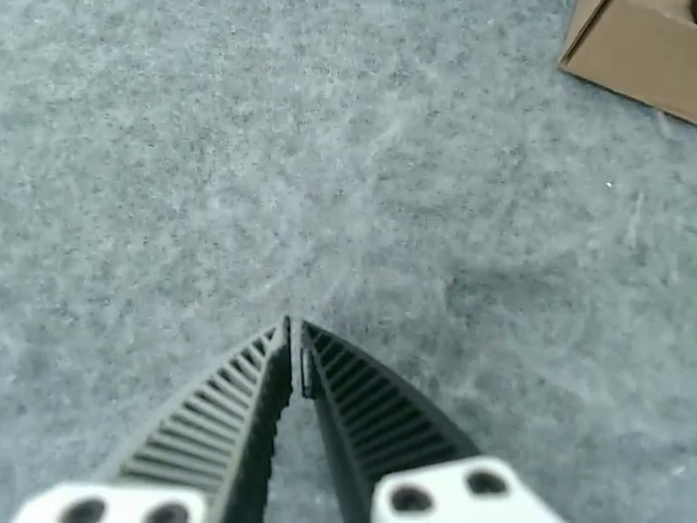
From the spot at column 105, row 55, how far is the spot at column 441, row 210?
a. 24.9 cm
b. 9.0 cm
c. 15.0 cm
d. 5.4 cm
c. 15.0 cm
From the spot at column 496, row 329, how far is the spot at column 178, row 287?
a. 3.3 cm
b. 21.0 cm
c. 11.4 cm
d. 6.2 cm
c. 11.4 cm
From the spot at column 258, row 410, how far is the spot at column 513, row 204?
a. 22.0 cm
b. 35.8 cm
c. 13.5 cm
c. 13.5 cm
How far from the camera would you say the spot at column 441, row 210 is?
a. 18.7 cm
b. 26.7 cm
a. 18.7 cm
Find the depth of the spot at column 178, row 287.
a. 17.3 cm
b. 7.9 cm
a. 17.3 cm
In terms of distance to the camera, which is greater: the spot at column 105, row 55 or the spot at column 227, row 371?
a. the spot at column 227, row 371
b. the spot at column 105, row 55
b. the spot at column 105, row 55
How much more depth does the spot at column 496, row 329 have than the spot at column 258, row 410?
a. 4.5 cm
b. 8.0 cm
b. 8.0 cm
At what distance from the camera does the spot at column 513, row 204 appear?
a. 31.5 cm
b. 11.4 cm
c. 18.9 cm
c. 18.9 cm
